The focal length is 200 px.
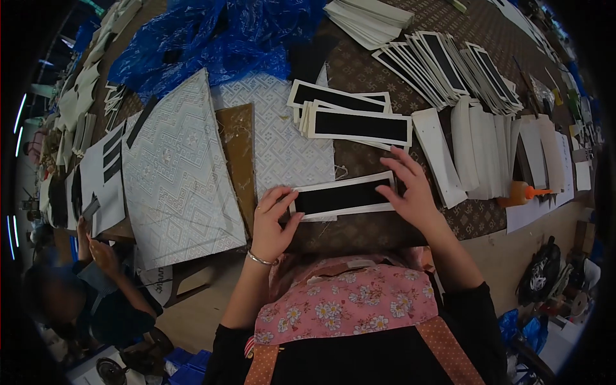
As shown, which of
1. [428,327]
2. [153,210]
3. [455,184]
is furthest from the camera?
[153,210]

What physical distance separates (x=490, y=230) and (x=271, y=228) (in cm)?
54.2

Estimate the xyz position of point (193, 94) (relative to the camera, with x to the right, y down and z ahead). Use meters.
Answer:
(-0.292, -0.253, 0.380)

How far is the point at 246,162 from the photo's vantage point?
1.264 feet

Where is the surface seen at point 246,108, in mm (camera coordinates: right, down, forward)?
(-141, -192, 387)

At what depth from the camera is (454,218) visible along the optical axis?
0.357 meters

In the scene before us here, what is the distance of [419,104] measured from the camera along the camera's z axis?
363mm

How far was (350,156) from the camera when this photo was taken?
37.6 cm

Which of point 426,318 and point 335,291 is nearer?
point 426,318

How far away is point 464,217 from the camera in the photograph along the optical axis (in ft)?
1.170

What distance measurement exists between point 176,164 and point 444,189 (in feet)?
1.995

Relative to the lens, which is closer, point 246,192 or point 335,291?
point 335,291

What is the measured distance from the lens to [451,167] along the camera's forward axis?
34.6 cm

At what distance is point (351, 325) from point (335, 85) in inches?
16.98

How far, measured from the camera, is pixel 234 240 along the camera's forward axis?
1.234 ft

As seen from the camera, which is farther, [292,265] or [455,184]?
[292,265]

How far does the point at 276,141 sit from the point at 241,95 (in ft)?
0.497

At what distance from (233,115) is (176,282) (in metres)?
0.865

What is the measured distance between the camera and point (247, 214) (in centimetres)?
38.5

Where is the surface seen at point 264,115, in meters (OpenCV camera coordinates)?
(-0.097, -0.173, 0.391)

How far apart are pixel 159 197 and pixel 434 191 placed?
0.651 meters

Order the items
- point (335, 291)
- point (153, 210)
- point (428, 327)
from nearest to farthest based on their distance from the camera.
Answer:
1. point (428, 327)
2. point (335, 291)
3. point (153, 210)

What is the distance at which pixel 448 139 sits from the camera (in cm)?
35.6
